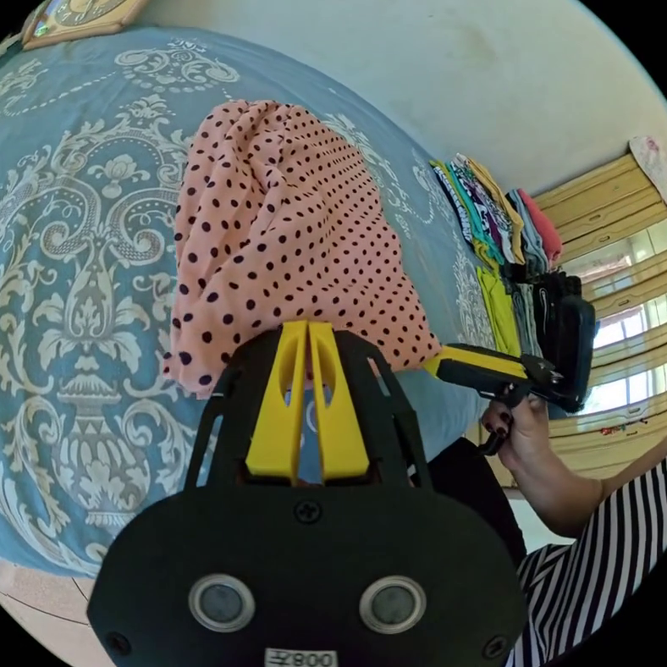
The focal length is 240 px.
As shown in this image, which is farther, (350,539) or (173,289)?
(173,289)

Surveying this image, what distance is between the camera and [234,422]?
7.0cm

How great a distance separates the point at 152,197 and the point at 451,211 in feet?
2.74

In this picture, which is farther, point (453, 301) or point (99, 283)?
point (453, 301)

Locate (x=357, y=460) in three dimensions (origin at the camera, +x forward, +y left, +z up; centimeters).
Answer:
(6.4, -0.8, -3.7)

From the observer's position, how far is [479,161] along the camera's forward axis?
84.0 cm

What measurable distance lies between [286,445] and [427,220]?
0.56 m

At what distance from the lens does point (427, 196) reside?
0.55m

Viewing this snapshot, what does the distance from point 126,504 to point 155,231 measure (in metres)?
0.20

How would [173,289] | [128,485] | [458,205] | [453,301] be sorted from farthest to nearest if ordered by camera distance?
[458,205] → [453,301] → [173,289] → [128,485]

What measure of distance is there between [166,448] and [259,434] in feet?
0.34

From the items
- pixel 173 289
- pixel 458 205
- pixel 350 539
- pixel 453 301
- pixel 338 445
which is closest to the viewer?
pixel 350 539

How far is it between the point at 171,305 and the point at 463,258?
0.71 meters

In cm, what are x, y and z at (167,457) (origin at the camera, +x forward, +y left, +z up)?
(11.6, 10.4, -8.1)

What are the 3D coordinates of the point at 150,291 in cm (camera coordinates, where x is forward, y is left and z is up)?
(13.0, 12.5, 2.9)

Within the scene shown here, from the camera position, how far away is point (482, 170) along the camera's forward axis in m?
0.59

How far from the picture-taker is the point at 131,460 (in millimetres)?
100

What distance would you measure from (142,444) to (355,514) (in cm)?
14.0

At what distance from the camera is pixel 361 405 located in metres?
0.08

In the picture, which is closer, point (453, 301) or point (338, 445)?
point (338, 445)

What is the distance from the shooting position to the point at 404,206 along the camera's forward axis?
1.376 feet

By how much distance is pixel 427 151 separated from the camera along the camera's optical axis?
0.79 m

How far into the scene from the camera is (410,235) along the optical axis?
0.40m
